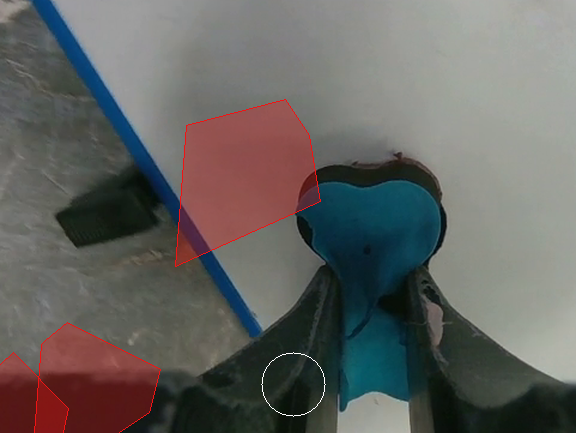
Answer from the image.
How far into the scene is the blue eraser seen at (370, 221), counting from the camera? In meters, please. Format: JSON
{"value_m": 0.13}

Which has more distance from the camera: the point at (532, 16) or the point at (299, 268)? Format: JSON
{"value": "point at (299, 268)"}

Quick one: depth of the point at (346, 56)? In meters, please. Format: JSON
{"value_m": 0.13}

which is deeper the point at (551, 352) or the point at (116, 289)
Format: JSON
{"value": "point at (116, 289)"}

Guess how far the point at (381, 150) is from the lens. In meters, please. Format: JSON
{"value_m": 0.14}

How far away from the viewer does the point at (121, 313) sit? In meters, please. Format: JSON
{"value_m": 0.20}

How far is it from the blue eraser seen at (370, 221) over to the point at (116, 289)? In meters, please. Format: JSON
{"value_m": 0.11}

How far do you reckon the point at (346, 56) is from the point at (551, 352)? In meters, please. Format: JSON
{"value_m": 0.11}

